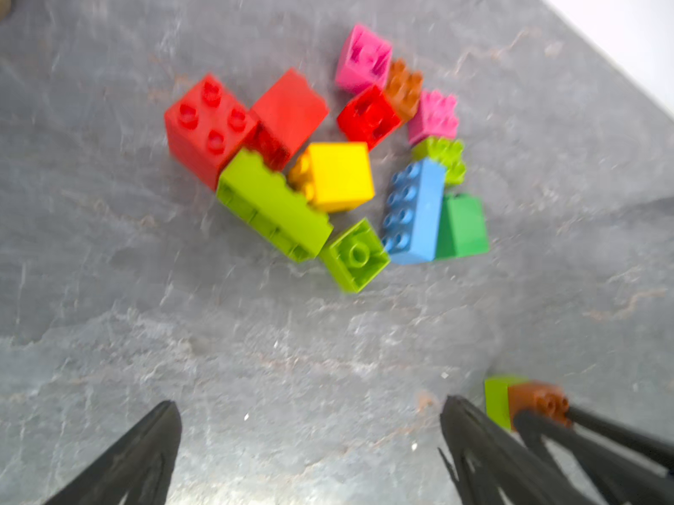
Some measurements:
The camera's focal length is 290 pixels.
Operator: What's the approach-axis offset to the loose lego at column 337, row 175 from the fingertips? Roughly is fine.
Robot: 11 cm forward.
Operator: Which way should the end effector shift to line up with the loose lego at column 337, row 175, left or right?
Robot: The loose lego at column 337, row 175? right.
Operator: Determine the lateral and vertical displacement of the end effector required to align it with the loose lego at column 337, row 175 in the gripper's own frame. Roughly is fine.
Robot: Move the gripper 2 cm right and 5 cm up.
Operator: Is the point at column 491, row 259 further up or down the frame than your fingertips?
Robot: The point at column 491, row 259 is further up in the frame.
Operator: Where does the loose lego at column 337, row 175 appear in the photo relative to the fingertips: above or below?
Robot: The loose lego at column 337, row 175 appears above the fingertips in the photo.
